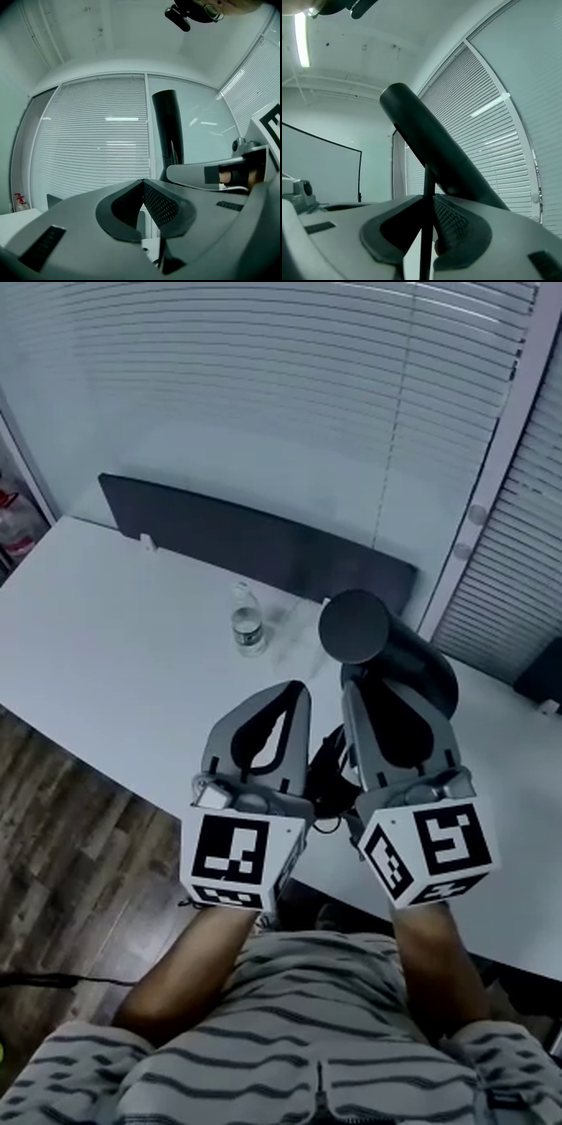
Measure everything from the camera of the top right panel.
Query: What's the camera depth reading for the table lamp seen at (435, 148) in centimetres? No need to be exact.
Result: 10 centimetres
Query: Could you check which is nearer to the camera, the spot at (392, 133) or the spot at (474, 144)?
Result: the spot at (474, 144)
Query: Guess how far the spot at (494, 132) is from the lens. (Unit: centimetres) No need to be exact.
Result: 42 centimetres
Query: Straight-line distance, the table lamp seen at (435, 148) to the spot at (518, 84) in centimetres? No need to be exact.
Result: 56 centimetres
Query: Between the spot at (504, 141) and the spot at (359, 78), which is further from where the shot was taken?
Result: the spot at (359, 78)
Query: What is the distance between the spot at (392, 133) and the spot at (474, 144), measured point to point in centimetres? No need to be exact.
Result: 193 centimetres
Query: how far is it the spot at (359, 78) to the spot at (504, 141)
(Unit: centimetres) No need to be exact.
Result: 289 centimetres
